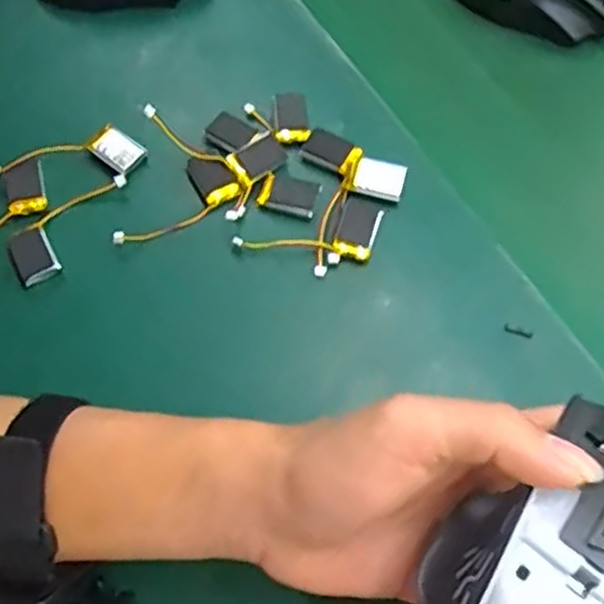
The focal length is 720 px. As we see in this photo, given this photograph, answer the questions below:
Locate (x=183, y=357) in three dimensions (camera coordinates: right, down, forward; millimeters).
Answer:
(-63, 29, 384)

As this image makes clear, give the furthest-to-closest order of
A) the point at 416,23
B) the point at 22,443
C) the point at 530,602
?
1. the point at 416,23
2. the point at 22,443
3. the point at 530,602

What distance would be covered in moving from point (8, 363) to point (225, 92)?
0.196 metres

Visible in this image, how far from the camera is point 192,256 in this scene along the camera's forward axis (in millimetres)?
388

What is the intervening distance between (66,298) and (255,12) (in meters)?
0.217

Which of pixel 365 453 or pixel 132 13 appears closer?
pixel 365 453

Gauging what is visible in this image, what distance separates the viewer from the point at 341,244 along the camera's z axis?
376 millimetres

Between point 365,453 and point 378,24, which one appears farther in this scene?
point 378,24

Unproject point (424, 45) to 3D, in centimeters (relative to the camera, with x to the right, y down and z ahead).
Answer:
(8.0, -16.8, 46.6)

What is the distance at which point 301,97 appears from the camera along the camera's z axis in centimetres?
41.7

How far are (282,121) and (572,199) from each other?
0.570ft

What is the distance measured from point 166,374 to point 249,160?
0.125 meters

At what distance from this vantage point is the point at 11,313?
14.82 inches

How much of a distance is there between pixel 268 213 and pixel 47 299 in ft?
0.414

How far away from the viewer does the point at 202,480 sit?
253mm

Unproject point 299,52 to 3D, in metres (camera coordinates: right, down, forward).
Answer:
(-0.002, -0.151, 0.431)

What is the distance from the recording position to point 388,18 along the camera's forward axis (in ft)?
1.542

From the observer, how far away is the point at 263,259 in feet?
1.275

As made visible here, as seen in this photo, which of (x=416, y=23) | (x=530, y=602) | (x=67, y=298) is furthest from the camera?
(x=416, y=23)

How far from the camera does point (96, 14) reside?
45.1 cm

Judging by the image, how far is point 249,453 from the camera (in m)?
0.251

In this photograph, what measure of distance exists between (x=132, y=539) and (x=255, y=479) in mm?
56

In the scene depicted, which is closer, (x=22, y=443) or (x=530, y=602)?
(x=530, y=602)
